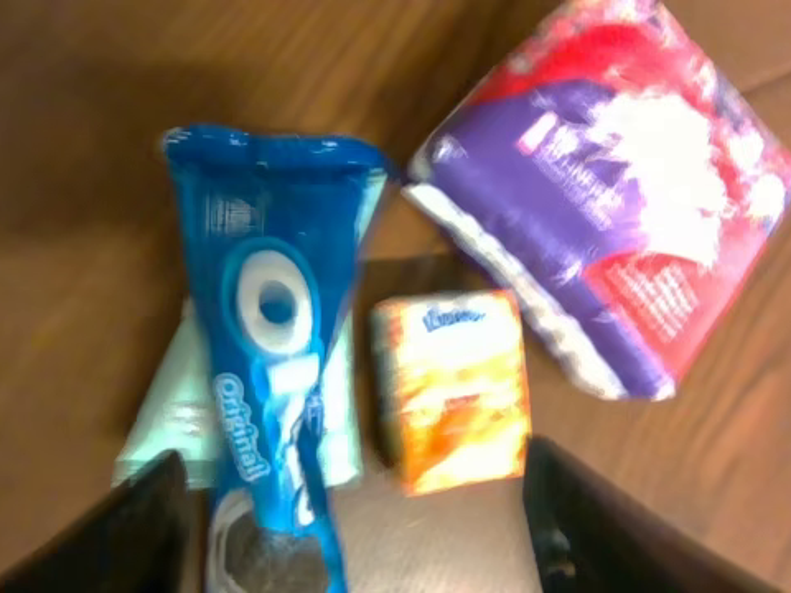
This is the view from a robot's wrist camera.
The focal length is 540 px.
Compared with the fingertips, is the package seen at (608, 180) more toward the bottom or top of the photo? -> Top
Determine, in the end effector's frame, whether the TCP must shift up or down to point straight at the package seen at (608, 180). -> Up
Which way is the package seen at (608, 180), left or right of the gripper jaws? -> Right
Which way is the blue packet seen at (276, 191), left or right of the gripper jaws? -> Left
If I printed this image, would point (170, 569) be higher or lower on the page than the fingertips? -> Lower
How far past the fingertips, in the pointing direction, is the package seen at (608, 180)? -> 0.125 metres
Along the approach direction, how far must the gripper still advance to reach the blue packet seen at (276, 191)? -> 0.085 metres
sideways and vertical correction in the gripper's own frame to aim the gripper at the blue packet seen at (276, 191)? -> Left by 0.020 metres, up by 0.033 metres
